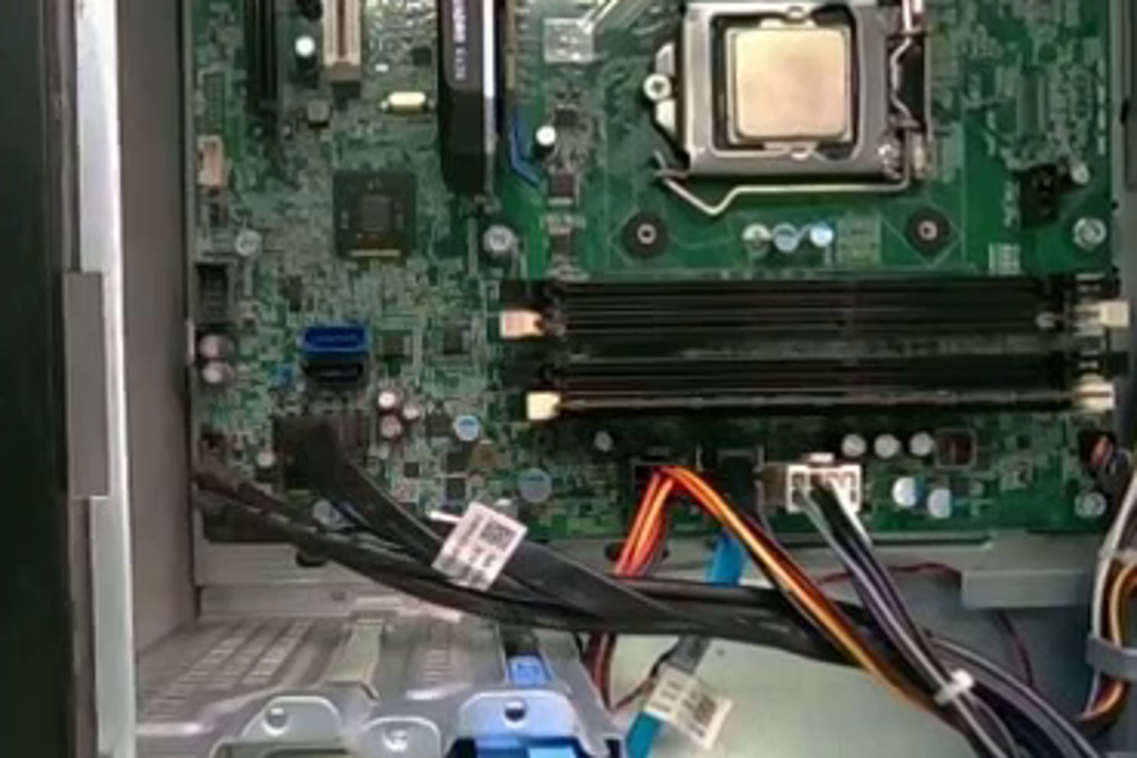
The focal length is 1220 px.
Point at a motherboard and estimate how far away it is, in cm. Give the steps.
Pixel: (651, 72)
Endpoints: (195, 132), (1110, 132)
Size in pixels = 1110 - 195 = 915 px
Real size ≈ 24.2 cm
Distance from the camera = focal length · real size / size in pixels = 1220 · 24.2 / 915 = 32.3 cm
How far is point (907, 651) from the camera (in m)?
0.27
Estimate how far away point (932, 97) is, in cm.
31.9
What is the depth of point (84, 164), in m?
0.17
